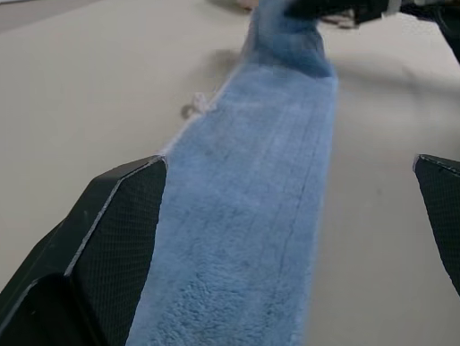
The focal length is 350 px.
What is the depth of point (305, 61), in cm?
39.4
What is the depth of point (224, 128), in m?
0.282
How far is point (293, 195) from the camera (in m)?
0.228
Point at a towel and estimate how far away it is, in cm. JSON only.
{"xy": [227, 283], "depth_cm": 17.0}
